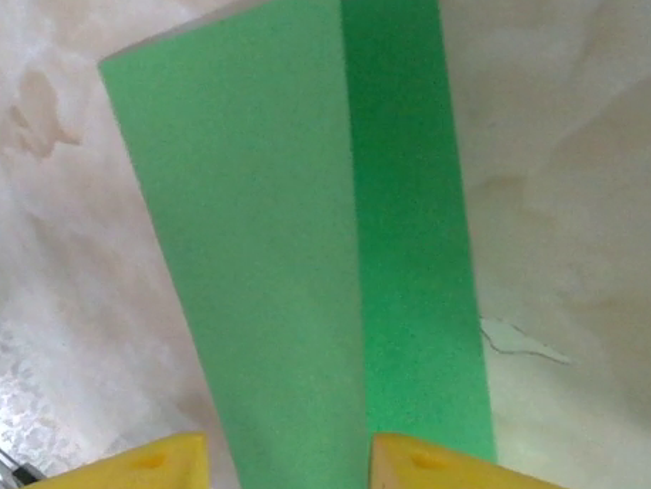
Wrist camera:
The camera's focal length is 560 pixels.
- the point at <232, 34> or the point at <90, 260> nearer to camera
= point at <232, 34>
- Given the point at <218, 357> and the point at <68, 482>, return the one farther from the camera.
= point at <218, 357>
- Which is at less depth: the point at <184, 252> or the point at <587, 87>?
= point at <587, 87>
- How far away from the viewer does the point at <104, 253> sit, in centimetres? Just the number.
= 19.2
